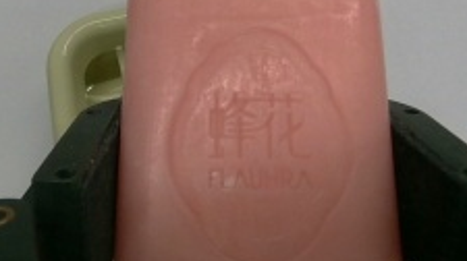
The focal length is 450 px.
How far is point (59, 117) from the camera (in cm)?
14.9
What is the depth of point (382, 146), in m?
0.075
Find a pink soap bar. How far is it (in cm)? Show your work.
Location: (258, 257)
Opposite edges: (122, 157), (392, 160)
Size in pixels = √((392 - 122)² + (160 - 157)²) = 270 px
Real size ≈ 4.5 cm
Distance = focal length · real size / size in pixels = 450 · 4.5 / 270 = 7.5 cm
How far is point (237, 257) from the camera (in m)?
0.068
